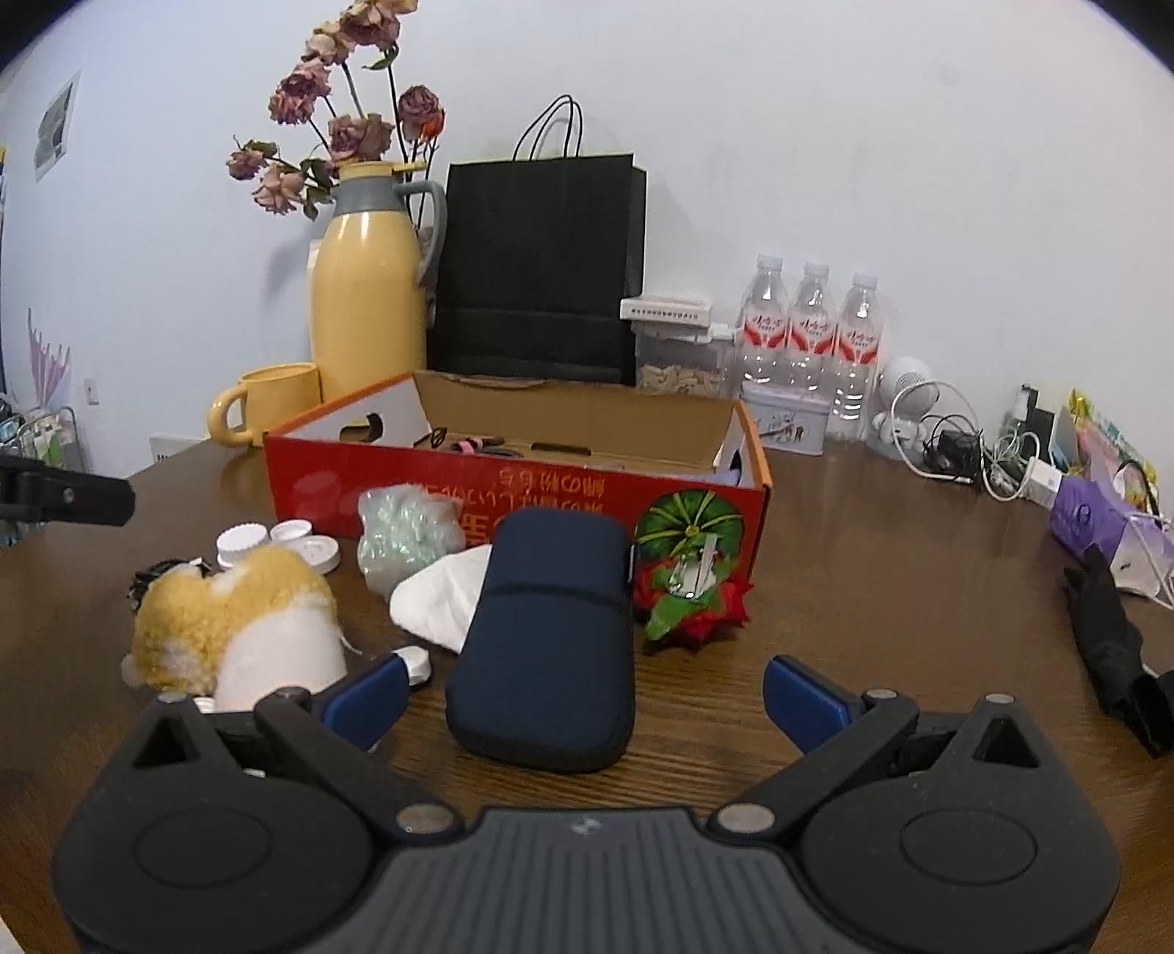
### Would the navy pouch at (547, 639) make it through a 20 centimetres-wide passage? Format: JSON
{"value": true}

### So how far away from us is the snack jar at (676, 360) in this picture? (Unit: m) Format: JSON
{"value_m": 0.595}

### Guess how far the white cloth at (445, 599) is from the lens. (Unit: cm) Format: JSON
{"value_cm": 25.0}

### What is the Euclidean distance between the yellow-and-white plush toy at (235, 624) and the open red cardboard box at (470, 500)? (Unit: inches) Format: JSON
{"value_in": 6.2}

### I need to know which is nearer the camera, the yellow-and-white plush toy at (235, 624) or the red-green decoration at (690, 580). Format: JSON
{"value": "yellow-and-white plush toy"}

